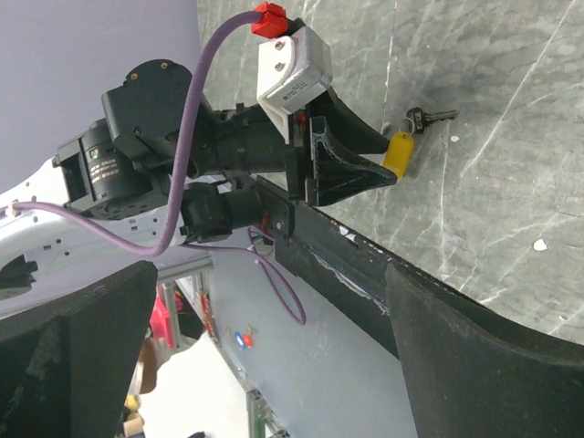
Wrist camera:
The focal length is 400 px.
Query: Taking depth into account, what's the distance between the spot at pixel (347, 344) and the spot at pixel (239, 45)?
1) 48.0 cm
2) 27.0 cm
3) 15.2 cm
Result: 1)
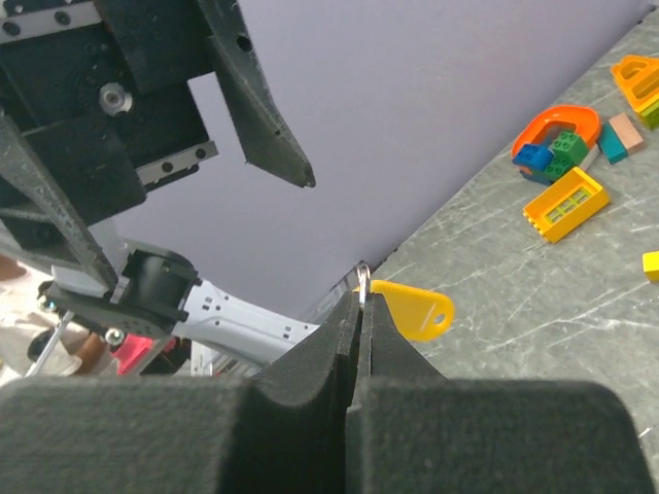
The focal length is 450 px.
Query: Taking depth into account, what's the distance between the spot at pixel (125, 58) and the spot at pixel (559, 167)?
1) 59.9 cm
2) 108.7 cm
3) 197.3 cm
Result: 1)
